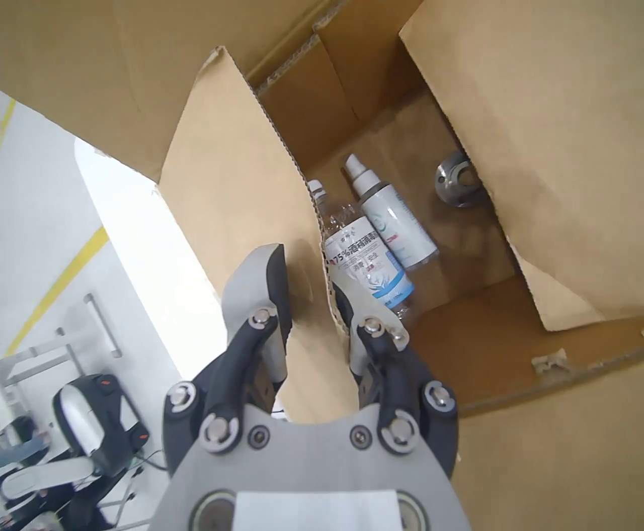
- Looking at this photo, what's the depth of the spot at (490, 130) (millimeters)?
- Its depth is about 151 mm.
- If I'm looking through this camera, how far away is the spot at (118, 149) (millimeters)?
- That's 146 mm.
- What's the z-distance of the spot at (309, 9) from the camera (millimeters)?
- Somewhere near 113 mm.
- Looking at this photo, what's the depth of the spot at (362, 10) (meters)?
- I'd estimate 0.122 m.
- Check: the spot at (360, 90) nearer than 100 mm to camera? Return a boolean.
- False
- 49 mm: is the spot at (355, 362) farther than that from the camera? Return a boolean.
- True
